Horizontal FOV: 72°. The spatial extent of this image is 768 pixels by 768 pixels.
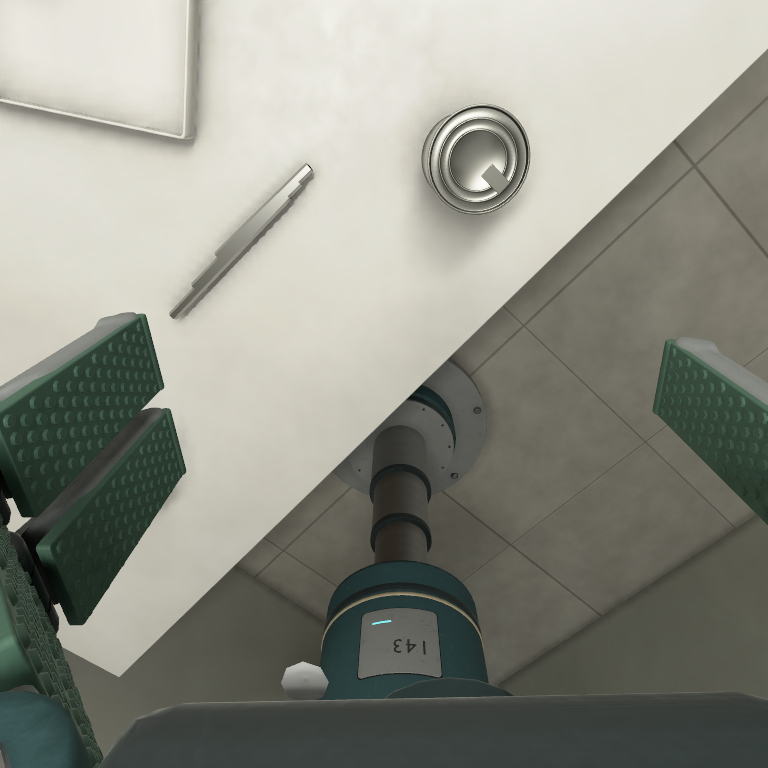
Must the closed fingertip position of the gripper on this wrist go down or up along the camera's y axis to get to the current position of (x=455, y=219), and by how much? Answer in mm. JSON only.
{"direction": "up", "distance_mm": 194}

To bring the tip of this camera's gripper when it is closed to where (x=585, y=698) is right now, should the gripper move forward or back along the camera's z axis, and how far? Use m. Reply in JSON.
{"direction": "back", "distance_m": 0.152}

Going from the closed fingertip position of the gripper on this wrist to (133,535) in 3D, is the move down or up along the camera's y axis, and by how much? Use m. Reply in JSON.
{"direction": "down", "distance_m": 0.044}

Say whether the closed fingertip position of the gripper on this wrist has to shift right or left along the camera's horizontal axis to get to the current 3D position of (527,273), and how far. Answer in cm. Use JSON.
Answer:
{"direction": "right", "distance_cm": 16.7}

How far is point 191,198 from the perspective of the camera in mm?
611

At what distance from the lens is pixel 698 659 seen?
1.70 m

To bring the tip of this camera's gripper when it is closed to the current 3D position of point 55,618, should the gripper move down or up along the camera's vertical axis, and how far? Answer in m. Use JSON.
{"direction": "down", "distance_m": 0.057}

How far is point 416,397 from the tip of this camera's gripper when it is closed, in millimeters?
1372

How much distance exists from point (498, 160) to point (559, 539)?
172.8cm

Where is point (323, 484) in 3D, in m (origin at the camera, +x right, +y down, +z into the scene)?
(-0.213, 0.353, 1.841)

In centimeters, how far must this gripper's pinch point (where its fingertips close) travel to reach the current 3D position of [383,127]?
49.0

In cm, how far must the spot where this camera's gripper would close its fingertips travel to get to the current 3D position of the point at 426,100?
49.5

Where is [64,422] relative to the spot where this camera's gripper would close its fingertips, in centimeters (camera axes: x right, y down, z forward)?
(-8.5, 0.8, -5.0)

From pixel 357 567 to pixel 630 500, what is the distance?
1022 millimetres

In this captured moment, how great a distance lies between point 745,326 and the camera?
1568 mm

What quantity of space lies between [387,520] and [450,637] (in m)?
0.38

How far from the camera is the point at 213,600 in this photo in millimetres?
1823

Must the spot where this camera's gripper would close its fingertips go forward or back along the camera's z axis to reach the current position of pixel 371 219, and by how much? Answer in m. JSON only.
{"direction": "forward", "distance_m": 0.440}

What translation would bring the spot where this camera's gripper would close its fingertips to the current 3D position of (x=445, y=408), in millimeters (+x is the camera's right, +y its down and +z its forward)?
(179, 74, 1419)

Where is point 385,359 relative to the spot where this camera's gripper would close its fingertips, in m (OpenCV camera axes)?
(-0.006, -0.033, 0.514)
